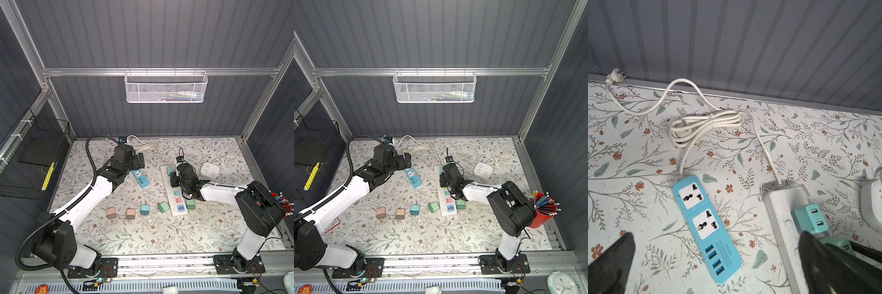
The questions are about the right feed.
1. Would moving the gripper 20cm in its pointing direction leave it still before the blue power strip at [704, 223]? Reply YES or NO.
NO
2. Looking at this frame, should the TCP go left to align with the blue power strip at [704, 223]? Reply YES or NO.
YES
